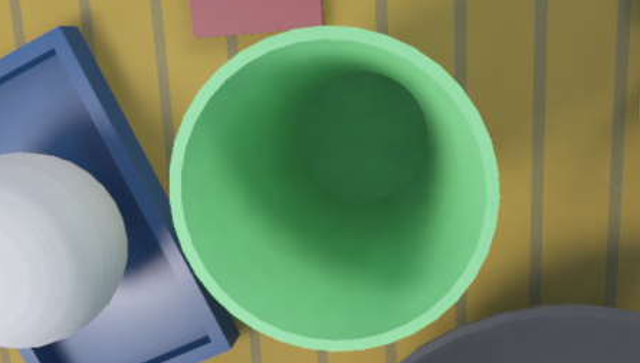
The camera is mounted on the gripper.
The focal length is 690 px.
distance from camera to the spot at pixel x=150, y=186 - 28 cm
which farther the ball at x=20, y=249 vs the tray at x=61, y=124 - The tray
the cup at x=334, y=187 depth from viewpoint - 28 cm
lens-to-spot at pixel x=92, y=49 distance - 29 cm
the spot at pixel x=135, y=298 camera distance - 30 cm
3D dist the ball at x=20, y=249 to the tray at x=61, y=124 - 8 cm
